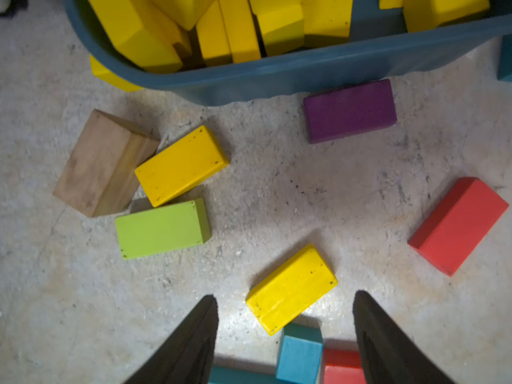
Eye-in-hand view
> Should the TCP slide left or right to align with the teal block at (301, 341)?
Right.
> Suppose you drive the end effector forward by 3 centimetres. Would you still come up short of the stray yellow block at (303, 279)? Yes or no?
Yes.
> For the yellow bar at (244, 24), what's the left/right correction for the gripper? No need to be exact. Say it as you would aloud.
Left: two centimetres.
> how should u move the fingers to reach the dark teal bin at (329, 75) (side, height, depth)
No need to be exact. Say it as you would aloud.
Right: three centimetres, up: nine centimetres, forward: eight centimetres.
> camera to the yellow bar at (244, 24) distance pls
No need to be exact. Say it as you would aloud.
Twelve centimetres.
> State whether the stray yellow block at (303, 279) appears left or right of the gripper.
Right.
